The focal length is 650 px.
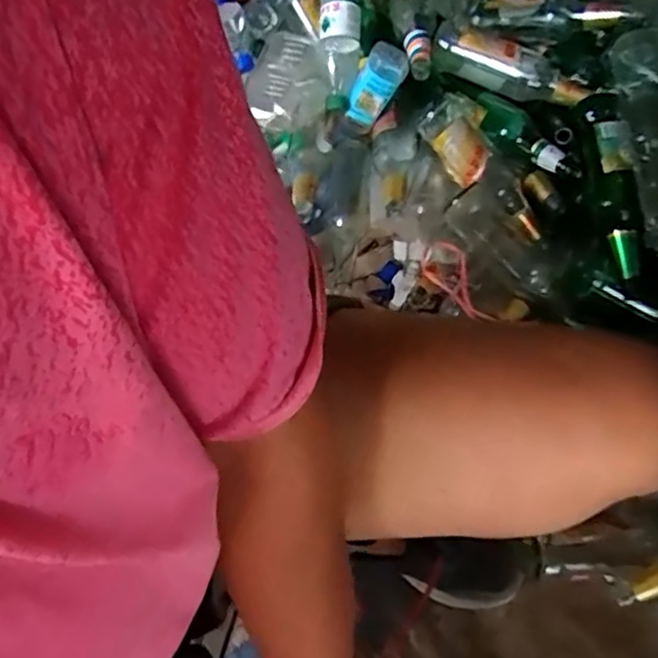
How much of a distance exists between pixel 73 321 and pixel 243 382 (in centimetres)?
11.7

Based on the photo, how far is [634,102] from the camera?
82.2 centimetres

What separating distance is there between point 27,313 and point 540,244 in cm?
86.3

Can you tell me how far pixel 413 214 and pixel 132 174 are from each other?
77.7 centimetres

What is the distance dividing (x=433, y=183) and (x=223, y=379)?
768mm

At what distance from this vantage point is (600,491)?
0.37 m

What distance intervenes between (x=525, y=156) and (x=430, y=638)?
2.136 feet

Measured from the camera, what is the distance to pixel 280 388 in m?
0.31

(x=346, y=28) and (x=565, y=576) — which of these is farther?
(x=346, y=28)

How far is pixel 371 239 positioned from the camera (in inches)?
38.71

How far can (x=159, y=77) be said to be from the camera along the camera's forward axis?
194mm

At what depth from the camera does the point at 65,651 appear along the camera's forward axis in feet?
0.92

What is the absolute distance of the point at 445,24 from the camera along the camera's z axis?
94.6 cm

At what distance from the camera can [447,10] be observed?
0.93 metres

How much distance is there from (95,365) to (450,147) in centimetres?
79.7

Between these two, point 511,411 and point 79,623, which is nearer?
point 79,623

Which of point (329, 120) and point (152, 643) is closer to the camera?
point (152, 643)

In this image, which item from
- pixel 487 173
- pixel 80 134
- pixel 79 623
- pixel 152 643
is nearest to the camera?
pixel 80 134

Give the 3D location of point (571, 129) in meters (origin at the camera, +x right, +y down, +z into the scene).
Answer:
(0.328, -0.270, 0.878)

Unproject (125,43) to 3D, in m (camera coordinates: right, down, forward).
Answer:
(-0.057, -0.081, 0.183)

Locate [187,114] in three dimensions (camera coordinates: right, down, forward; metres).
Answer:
(-0.046, -0.069, 0.210)

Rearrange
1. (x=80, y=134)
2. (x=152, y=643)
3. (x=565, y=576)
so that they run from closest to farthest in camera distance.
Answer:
1. (x=80, y=134)
2. (x=152, y=643)
3. (x=565, y=576)

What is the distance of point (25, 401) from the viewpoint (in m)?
0.19
